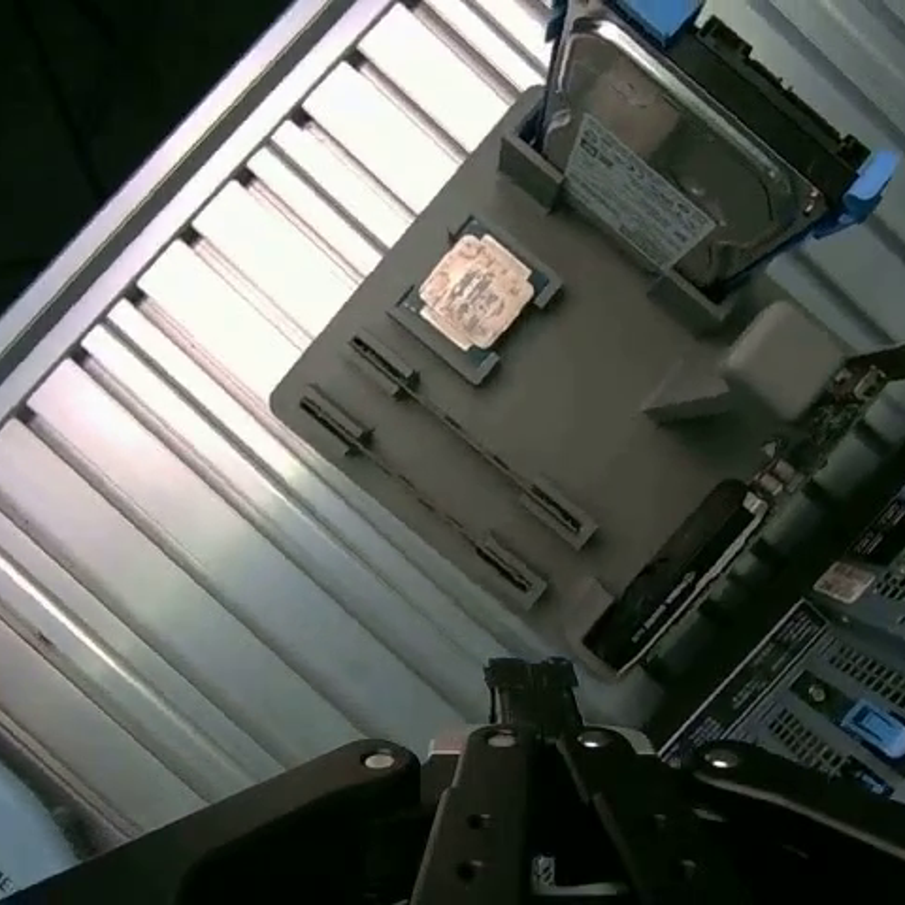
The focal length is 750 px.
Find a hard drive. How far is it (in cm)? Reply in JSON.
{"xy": [687, 149], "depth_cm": 23.9}
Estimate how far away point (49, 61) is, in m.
1.172
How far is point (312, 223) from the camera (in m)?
0.366
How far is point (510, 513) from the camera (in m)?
0.361
